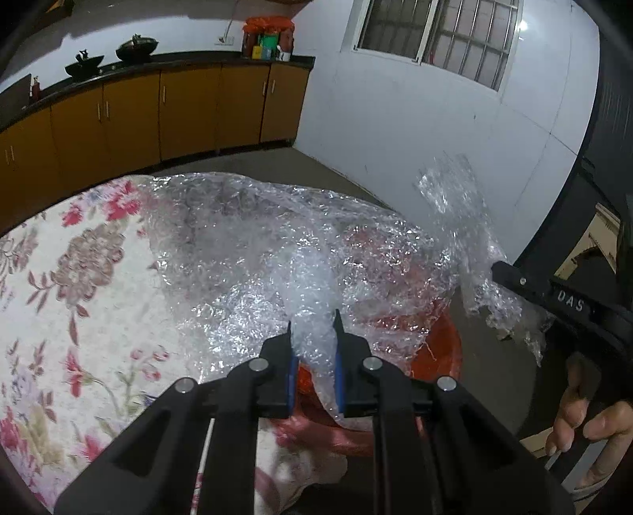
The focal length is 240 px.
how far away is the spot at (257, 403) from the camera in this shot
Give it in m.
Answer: 0.06 m.
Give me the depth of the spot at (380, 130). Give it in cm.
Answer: 137 cm.
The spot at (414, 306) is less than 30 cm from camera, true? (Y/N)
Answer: Y.
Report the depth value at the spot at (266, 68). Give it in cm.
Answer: 133 cm.
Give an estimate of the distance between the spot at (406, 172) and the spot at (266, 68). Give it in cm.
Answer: 124 cm.
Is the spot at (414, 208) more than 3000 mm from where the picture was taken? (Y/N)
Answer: N.
